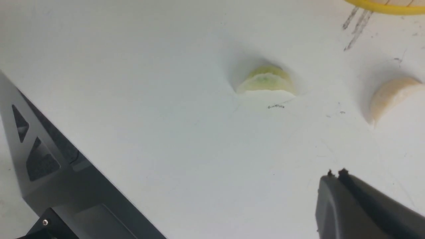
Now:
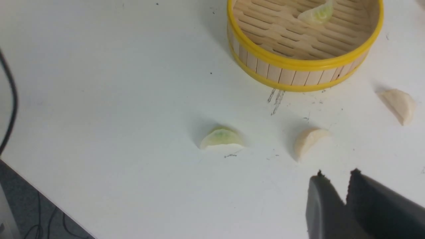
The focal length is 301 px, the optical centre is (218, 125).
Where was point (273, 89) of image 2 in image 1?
[354, 7]
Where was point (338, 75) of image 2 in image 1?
out of view
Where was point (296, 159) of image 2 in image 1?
[369, 121]
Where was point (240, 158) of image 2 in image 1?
[290, 111]
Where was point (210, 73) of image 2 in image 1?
out of view
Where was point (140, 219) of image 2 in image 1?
[161, 173]
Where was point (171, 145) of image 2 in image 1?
[200, 85]
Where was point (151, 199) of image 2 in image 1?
[174, 150]
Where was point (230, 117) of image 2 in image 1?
[283, 49]
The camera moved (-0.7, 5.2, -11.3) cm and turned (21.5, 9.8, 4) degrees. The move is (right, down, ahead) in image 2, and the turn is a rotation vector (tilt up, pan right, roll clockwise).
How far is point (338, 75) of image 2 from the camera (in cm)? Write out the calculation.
Match in image 1: out of view, so can't triangulate
Depth ≈ 42.5 cm
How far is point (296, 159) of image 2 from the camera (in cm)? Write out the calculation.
Match in image 1: (369, 121)
Lens distortion: small
Without the rotation = (369, 121) rotated by (-21.5, -9.8, -4) degrees = (319, 226)
Shift in y = 226 - 159 = 67 px
Pixels from centre = 226 - 125 = 101 px
Depth = (focal length × move down - pixels from centre × move ahead) / shift = (301 × 5.2 - 101 × (-11.3)) / 67 = (1565.2 - (-1141.3)) / 67 = 2706.5 / 67 = 40.4 cm
